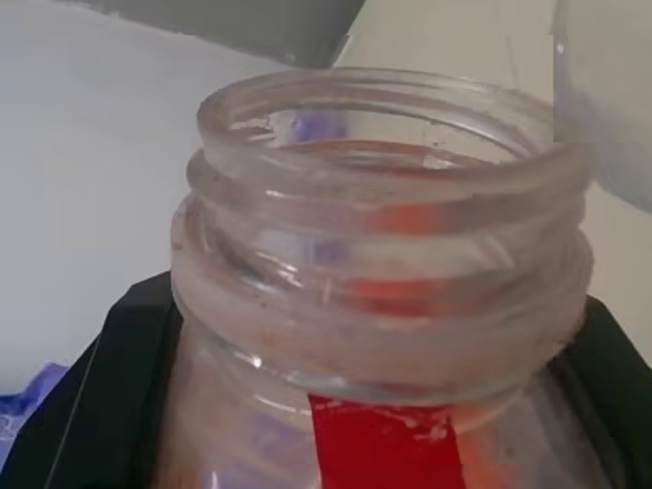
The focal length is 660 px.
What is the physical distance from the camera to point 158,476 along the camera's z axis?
2.46 inches

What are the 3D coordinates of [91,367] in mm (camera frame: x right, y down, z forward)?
(-24, 12, 66)

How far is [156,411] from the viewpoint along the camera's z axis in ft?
0.21

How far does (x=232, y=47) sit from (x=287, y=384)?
827 millimetres

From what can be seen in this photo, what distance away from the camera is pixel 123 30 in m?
0.78

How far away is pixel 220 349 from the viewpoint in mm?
66

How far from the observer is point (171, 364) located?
69 mm

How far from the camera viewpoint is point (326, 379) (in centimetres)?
6.3

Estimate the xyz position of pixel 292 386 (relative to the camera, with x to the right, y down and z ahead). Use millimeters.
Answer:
(-3, 13, 63)

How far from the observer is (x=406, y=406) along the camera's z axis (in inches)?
2.51

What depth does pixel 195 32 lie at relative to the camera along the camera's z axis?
32.26 inches

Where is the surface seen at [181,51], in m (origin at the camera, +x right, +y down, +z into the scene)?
(-0.177, -0.239, 0.800)

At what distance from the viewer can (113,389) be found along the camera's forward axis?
0.209ft
